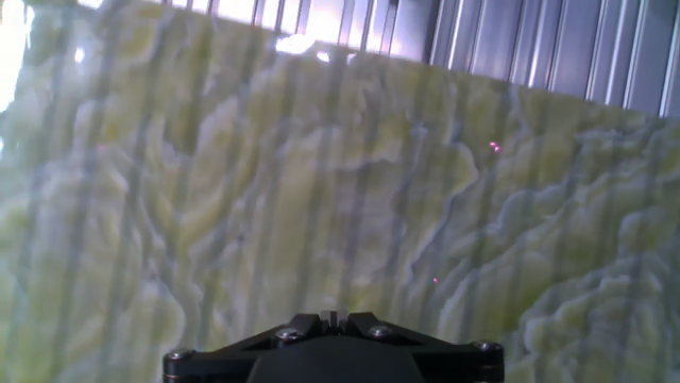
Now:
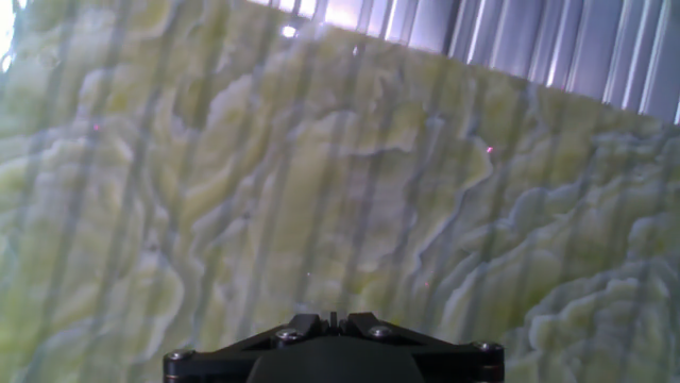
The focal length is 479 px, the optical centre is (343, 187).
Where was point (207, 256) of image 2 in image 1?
[205, 281]
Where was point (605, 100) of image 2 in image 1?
[587, 97]
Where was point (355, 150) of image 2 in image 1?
[342, 164]
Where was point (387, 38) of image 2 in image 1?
[368, 50]
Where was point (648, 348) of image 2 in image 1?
[645, 340]
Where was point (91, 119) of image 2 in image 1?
[87, 151]
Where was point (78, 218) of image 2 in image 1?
[79, 249]
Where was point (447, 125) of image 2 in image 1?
[431, 132]
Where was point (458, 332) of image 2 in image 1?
[454, 339]
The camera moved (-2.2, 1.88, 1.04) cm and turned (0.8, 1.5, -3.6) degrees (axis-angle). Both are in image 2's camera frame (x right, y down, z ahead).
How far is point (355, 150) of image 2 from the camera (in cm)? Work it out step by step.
Match in image 1: (342, 164)
Lens distortion: small
With the camera's turn undone = (342, 164) rotated by (-0.8, -1.5, 3.6) degrees = (331, 170)
Parallax in x = 331 - 355 = -24 px
Pixels from centre = 331 - 343 = -12 px
Depth = (focal length × move right - pixels from centre × move ahead) / parallax = (479 × (-2.2) - (-12) × 1.04) / (-24) = (-1053.8 - (-12.48)) / (-24) = -1041.32 / (-24) = 43.4 cm
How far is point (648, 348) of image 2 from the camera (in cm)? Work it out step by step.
Match in image 1: (645, 340)
Lens distortion: small
With the camera's turn undone = (645, 340) rotated by (-0.8, -1.5, 3.6) degrees = (619, 363)
Parallax in x = 619 - 648 = -29 px
Pixels from centre = 619 - 343 = 276 px
Depth = (focal length × move right - pixels from centre × move ahead) / parallax = (479 × (-2.2) - 276 × 1.04) / (-29) = (-1053.8 - 287.04) / (-29) = -1340.84 / (-29) = 46.2 cm
